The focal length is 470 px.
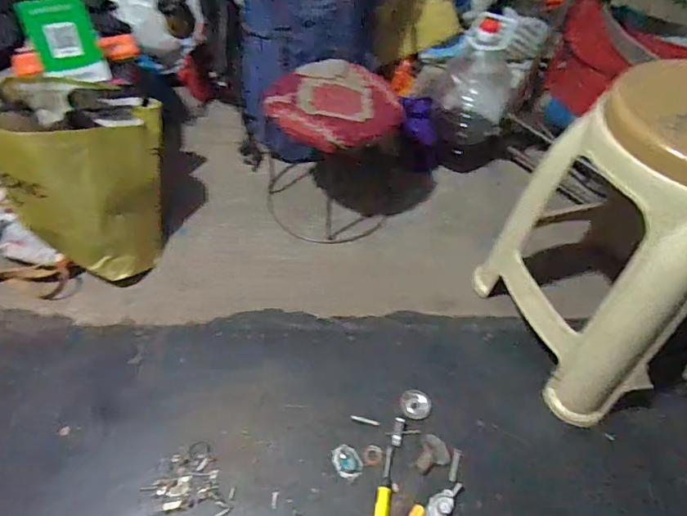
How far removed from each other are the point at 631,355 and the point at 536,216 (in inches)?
9.36

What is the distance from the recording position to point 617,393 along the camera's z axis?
70.4 centimetres

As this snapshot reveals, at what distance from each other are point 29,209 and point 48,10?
0.354 meters

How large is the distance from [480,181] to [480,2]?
14.68 inches

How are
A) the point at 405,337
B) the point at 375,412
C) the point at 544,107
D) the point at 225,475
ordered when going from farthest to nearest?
the point at 544,107 > the point at 405,337 > the point at 375,412 > the point at 225,475

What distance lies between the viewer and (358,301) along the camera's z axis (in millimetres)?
944

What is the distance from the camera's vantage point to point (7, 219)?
841mm

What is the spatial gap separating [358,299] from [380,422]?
10.68 inches

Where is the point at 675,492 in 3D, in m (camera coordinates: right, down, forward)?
(0.491, 0.346, 0.700)

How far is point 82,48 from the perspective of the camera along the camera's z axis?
87.2cm

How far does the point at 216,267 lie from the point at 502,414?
1.920ft

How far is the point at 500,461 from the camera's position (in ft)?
2.485

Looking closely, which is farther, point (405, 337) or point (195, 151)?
point (195, 151)

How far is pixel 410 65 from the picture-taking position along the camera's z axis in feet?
3.433

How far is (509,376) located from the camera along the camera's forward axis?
793 millimetres

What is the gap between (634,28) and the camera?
820 mm

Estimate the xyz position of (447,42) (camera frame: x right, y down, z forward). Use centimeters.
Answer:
(22.8, -47.1, 103.6)

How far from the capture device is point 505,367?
800 mm

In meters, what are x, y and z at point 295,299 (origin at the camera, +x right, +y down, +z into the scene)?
(-0.095, 0.082, 0.946)

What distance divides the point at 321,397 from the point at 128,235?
1.436 ft

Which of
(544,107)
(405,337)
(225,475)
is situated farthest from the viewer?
(544,107)

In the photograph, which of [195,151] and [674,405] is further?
[195,151]

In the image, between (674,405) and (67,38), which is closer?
(674,405)
